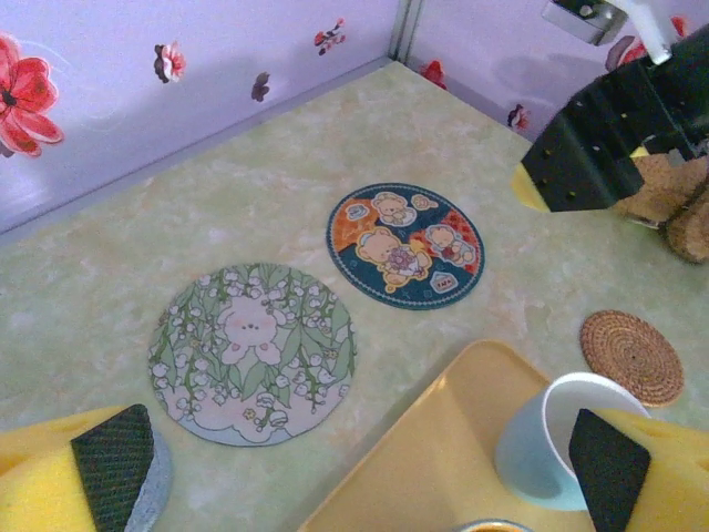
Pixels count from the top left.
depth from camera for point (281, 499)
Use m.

roughly 0.323 m

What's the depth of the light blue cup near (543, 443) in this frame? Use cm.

roughly 27.7 cm

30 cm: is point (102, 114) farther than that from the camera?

yes

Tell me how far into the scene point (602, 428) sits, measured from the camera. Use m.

roughly 0.085 m

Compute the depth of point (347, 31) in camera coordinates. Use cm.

roughly 66.0 cm

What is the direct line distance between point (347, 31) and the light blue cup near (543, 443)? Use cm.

roughly 62.1 cm

